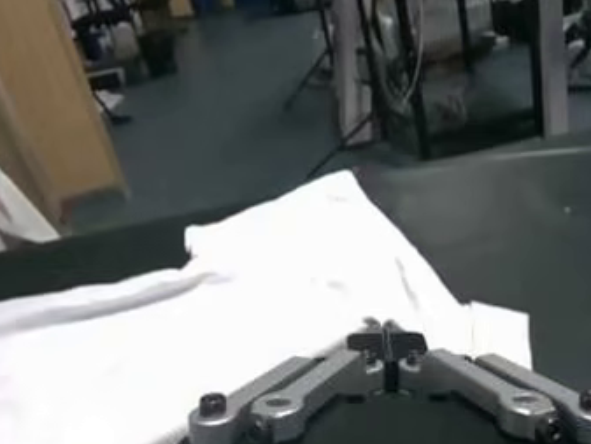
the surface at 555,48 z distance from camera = 1.48 metres
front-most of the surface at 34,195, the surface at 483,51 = The surface at 34,195
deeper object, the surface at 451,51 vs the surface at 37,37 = The surface at 451,51
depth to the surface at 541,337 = 0.32 metres
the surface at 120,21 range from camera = 5.73 metres
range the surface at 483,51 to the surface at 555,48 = 2.03 metres
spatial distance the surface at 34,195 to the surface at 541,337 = 2.24 metres
